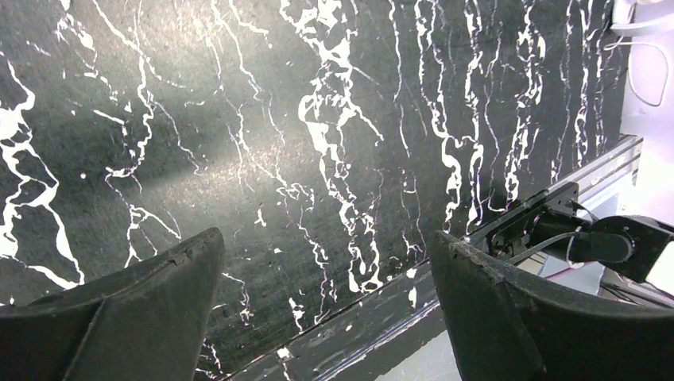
Q: depth from camera for the spot at (x=296, y=56)
(in inches) Leave out the unit.
A: 10.4
Q: Is the spot at (x=608, y=253) less than 7 inches away from where the picture was taken? Write 1 for yes and 0 for no.
A: 0
Q: What's the camera depth reading for the spot at (x=366, y=175), in inches? Leave out the unit.
A: 12.8
Q: closer to camera: the spot at (x=455, y=30) or the spot at (x=578, y=129)?
A: spot at (x=455, y=30)
Q: Quick sanity check: the spot at (x=636, y=127) more than 40 inches out from the camera? Write 1 for yes and 0 for no.
A: 0
Q: distance between the spot at (x=296, y=56) and the spot at (x=366, y=175), in inches? Leave out the unit.
A: 4.9
Q: How far would I have to move to get from the spot at (x=636, y=127) to the spot at (x=455, y=30) in a straight line, in inches? Leave out the unit.
A: 18.0
Q: What's the z-distance of the spot at (x=458, y=217) from the camera, in inches? Leave out the unit.
A: 16.1
